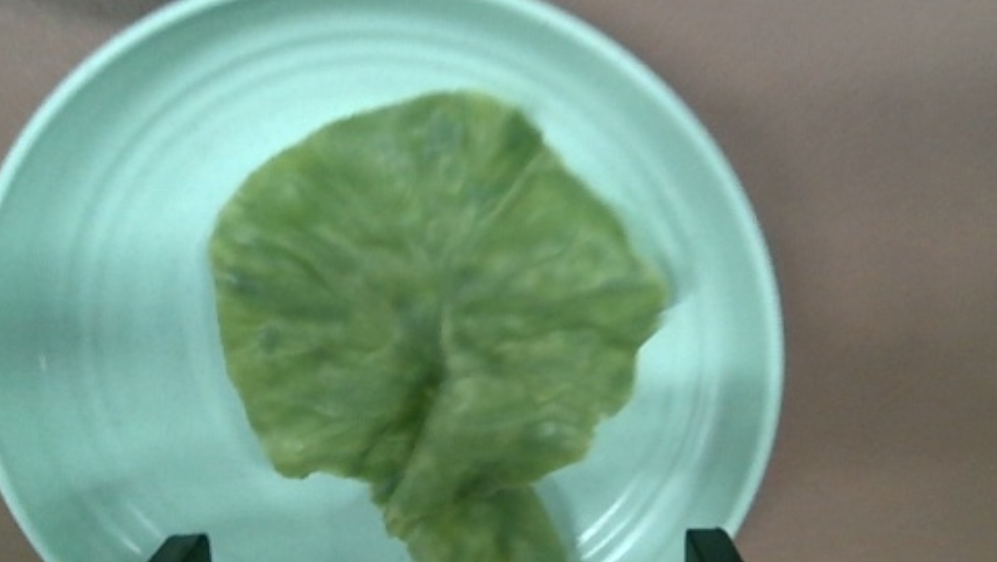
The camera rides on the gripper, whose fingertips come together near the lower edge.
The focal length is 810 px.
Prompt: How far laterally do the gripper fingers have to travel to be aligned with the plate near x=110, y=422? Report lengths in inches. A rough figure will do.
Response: left by 4

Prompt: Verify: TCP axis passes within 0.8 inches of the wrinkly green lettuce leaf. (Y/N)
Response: N

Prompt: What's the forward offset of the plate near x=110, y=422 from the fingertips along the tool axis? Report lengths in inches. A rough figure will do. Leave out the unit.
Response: 2

